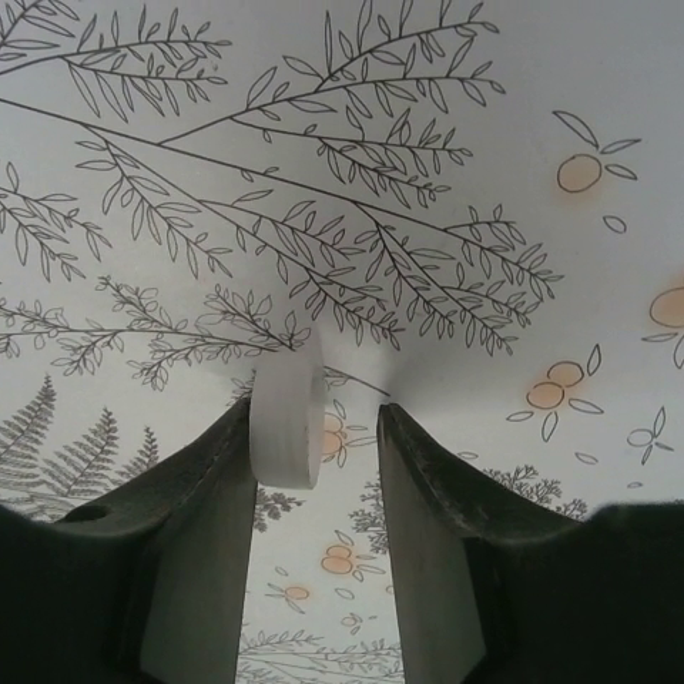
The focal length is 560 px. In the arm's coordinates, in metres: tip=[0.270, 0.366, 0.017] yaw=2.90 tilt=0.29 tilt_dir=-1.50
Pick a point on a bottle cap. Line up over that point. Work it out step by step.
Bottle cap: pixel (287, 421)
Going straight down, the gripper lands at: (318, 411)
Error right in the image ≈ -0.005 m
Error up in the image ≈ 0.012 m
Image right, in the arm's axes = (cos(yaw), sin(yaw)) = (cos(2.90), sin(2.90)) = (-0.971, 0.239)
Image up, in the arm's axes = (-sin(yaw), cos(yaw)) = (-0.239, -0.971)
Move = error right × image right + error up × image up = -0.005 × (-0.971, 0.239) + 0.012 × (-0.239, -0.971) = (0.002, -0.013) m
Target = tip + move = (0.270, 0.366) + (0.002, -0.013) = (0.272, 0.353) m
Length of the move = √(0.002² + (-0.013)²) = 0.013 m
Lined up before moving (within 0.02 m)? 0.013 < 0.02, so yes
